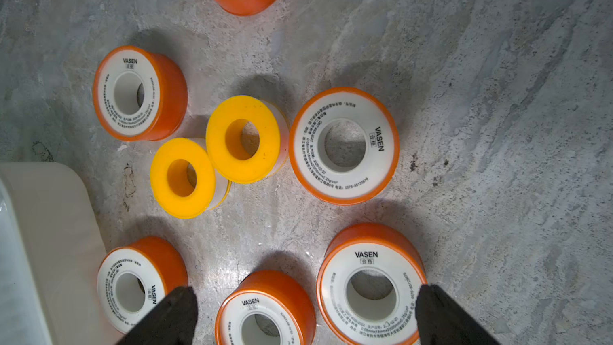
alignment offset from the gripper axis to the sealing tape at (x=126, y=110) = left 14.2 cm and up 1.3 cm
the yellow roll at (x=183, y=199) depth (from camera) = 20.5 cm
sideways move to the yellow roll at (x=183, y=199) = left 8.9 cm
distance camera to the sealing tape at (x=126, y=110) = 22.0 cm
